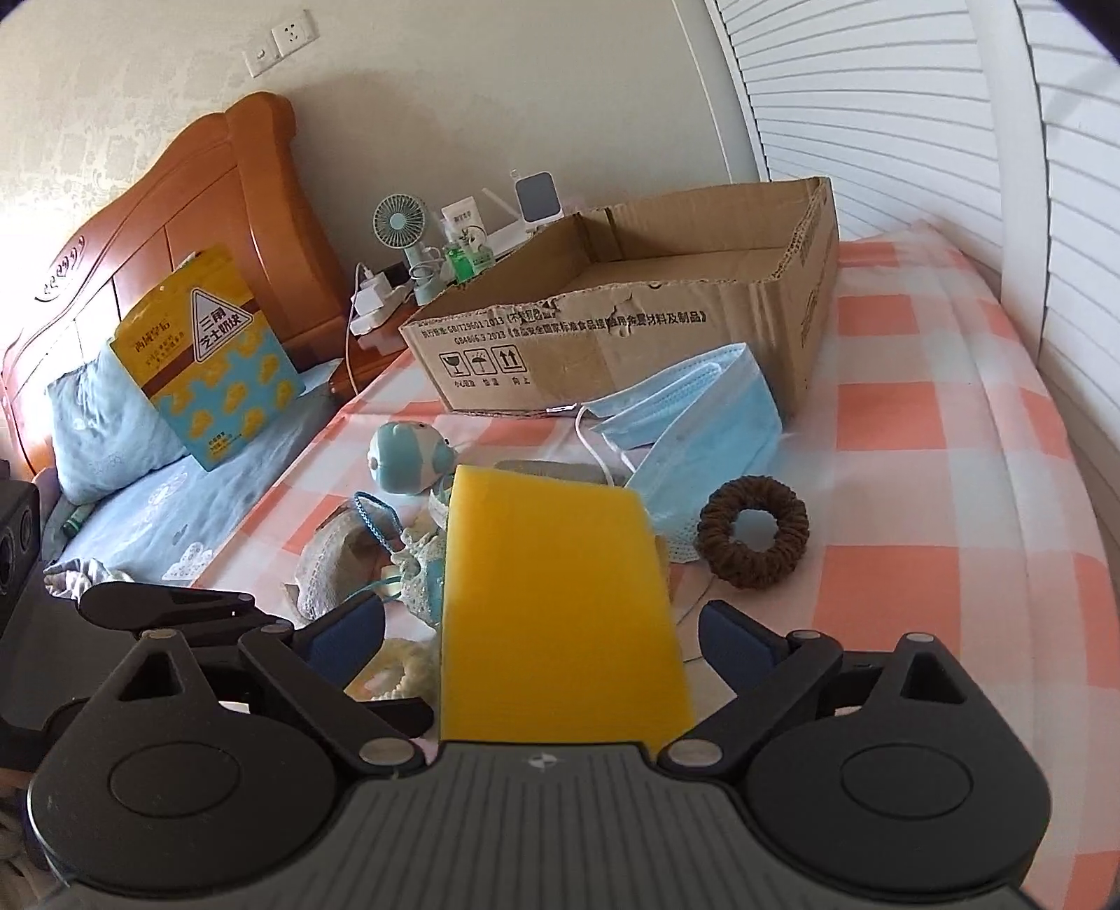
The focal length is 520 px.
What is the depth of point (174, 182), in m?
0.796
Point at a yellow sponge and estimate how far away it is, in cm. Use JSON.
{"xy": [561, 617], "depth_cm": 12.5}
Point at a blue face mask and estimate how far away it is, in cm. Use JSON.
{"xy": [701, 414], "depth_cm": 21.0}
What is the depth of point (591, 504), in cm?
15.4
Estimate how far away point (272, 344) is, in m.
0.786
